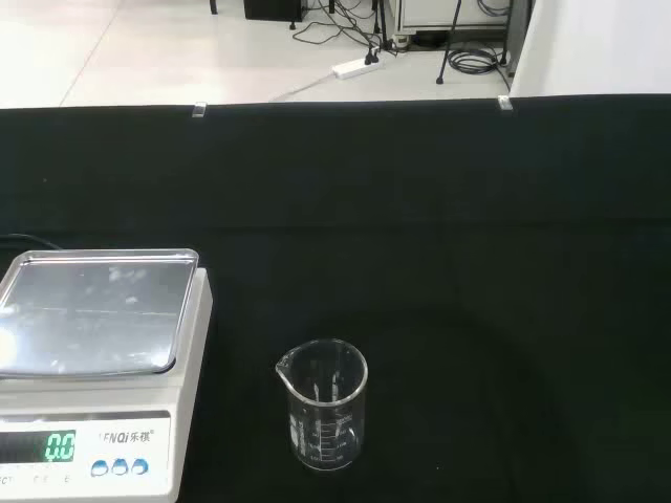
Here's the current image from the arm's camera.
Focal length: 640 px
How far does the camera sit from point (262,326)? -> 26.5 in
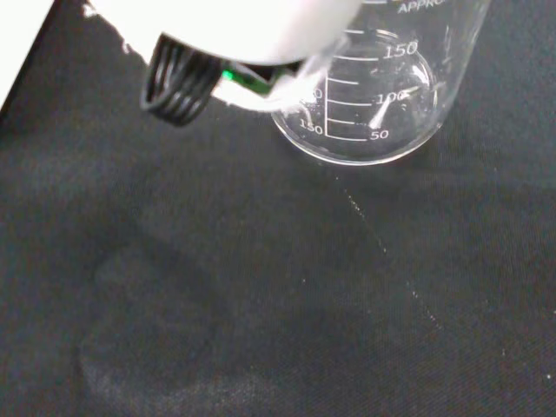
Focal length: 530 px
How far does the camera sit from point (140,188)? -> 6.6 in
